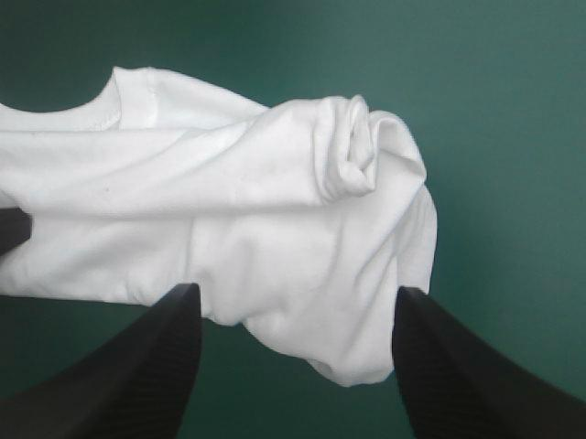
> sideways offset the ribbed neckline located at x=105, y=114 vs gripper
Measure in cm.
left 12.2
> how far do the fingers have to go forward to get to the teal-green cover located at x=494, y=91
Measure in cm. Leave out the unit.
13.6
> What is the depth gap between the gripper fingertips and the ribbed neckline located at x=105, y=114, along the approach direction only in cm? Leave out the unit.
19.1
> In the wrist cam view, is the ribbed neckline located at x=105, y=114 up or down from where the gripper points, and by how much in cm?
up 2.0
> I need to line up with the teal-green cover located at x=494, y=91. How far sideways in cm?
right 10.3
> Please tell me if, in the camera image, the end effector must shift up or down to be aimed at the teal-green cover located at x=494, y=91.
up
